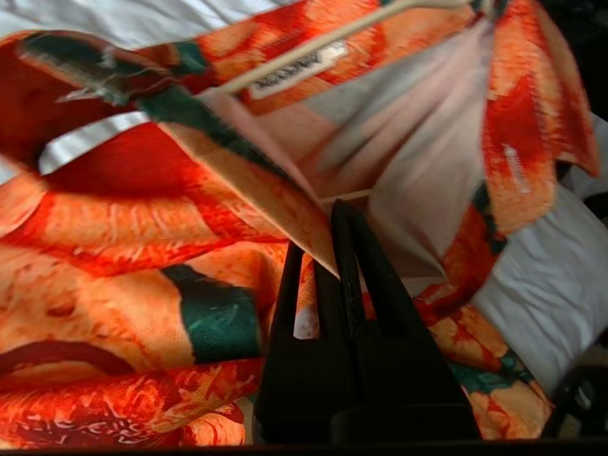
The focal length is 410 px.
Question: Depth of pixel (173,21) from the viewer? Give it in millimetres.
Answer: 453 mm

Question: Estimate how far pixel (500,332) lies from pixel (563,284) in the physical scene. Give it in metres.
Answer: 0.129 m

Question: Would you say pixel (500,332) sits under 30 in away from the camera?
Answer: Yes

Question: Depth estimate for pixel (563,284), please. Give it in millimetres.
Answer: 496 mm

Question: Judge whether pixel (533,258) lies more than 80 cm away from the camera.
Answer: No

